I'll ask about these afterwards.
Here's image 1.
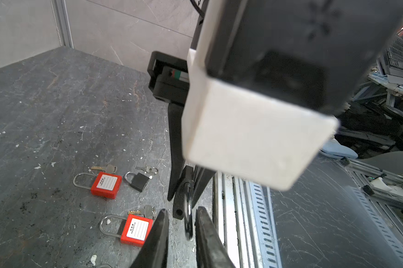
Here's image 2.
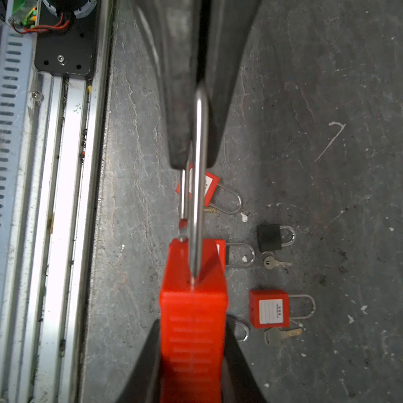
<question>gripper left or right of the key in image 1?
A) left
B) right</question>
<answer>B</answer>
